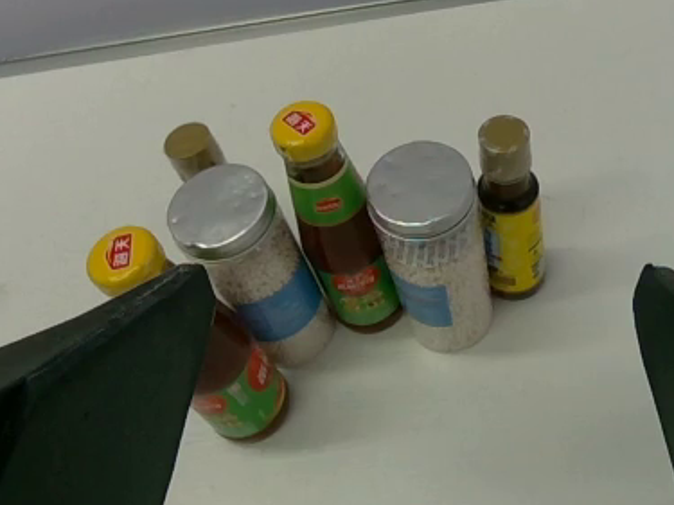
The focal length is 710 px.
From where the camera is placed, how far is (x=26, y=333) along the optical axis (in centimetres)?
55.9

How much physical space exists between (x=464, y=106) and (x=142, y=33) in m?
0.372

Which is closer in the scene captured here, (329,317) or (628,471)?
(628,471)

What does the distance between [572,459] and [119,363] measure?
1.184 ft

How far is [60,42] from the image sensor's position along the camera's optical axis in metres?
0.766

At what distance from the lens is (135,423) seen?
0.398 ft

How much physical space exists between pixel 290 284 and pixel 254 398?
0.068 metres

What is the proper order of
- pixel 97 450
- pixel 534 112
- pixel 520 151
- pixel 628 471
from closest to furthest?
1. pixel 97 450
2. pixel 520 151
3. pixel 628 471
4. pixel 534 112

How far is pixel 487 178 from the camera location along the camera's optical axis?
0.387m

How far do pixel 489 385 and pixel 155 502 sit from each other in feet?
1.141

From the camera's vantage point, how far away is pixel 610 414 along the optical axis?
1.388 ft

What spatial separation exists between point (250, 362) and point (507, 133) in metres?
0.192

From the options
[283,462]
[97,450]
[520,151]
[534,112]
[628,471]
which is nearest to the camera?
[97,450]

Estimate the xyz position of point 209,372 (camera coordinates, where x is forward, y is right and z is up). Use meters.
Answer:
(0.393, -0.066, -0.063)

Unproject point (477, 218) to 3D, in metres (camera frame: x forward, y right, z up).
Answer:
(0.376, 0.076, 0.018)

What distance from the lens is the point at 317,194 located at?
37.4cm

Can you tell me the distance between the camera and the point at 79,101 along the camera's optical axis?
0.696 meters

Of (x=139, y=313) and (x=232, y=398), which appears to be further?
(x=232, y=398)

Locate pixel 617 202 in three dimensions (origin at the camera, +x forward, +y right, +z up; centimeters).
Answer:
(49.9, 20.5, 3.6)

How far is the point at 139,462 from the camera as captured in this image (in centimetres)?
12.3

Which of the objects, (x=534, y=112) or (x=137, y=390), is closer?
(x=137, y=390)

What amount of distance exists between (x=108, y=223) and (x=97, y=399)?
0.517 meters

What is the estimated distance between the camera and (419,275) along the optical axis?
1.287 feet
